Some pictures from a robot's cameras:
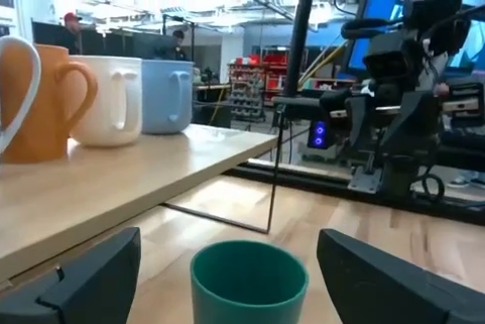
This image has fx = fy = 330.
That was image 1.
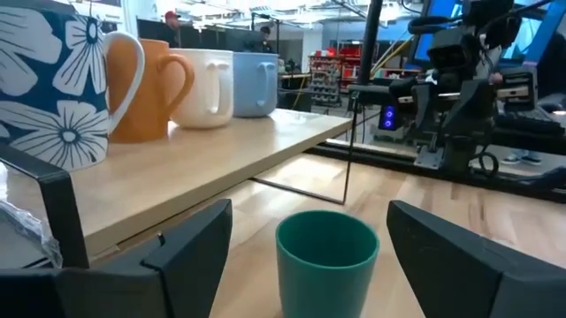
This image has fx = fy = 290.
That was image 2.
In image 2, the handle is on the left.
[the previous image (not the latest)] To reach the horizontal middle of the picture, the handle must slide right.
